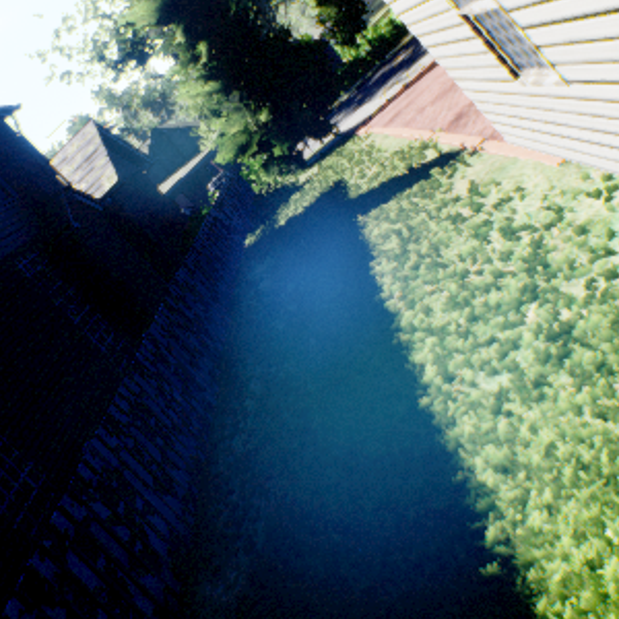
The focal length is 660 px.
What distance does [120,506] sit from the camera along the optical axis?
5584 mm

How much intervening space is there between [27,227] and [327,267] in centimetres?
816

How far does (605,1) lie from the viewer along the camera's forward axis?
3.38m

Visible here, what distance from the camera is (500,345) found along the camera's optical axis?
4621 mm

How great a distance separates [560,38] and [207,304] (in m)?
7.51

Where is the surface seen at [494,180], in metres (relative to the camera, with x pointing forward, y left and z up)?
(6.97, -1.88, 1.37)

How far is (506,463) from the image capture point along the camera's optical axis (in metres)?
3.76

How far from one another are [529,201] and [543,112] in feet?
2.84

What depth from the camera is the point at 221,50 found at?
24318 mm

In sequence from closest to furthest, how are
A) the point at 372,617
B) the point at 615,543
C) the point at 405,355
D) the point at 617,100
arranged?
the point at 615,543 → the point at 372,617 → the point at 617,100 → the point at 405,355

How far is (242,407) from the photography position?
24.7 ft

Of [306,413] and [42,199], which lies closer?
[306,413]

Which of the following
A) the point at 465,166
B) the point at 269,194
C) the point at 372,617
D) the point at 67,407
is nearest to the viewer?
the point at 372,617

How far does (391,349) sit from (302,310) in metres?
2.95

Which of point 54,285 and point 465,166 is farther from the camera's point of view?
point 54,285

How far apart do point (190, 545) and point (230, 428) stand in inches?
64.4

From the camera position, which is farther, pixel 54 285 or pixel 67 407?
pixel 54 285

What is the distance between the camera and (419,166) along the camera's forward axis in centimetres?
1048

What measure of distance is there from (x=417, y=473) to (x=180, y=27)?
22.6 metres

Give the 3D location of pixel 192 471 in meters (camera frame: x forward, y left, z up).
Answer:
(6.94, 1.22, -1.59)

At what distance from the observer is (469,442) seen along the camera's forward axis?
13.2ft

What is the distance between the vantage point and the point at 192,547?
608cm

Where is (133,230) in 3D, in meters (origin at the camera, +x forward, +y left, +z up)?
(20.47, 5.69, 2.58)
